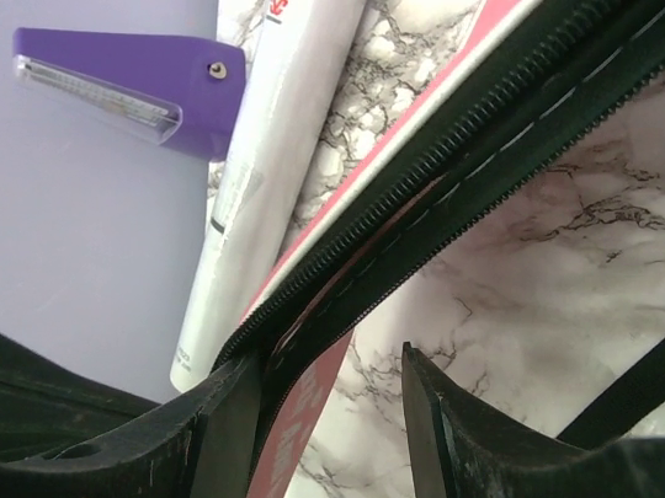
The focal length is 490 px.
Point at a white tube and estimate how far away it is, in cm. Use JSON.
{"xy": [307, 36], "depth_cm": 33.0}
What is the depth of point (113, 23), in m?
0.542
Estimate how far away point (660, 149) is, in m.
0.203
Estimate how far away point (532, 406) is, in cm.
24.9
